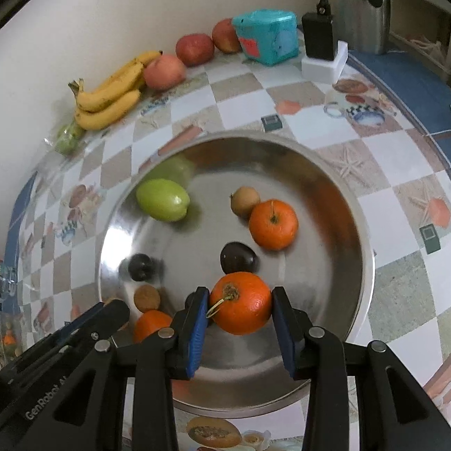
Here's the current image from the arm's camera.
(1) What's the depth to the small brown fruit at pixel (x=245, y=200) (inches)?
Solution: 6.4 inches
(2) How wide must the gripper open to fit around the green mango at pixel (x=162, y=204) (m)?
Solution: 0.039 metres
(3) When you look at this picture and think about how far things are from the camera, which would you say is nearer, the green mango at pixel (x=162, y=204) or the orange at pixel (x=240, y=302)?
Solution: the orange
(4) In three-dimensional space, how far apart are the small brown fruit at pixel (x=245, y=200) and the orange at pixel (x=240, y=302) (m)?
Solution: 0.086 metres
